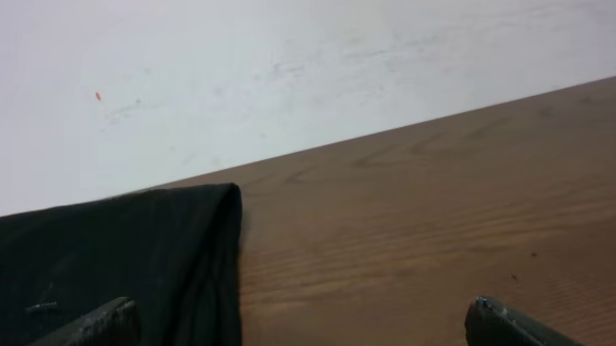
fingers to the black fabric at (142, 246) how far
I need it in inches. Just the number.
Answer:
9.9
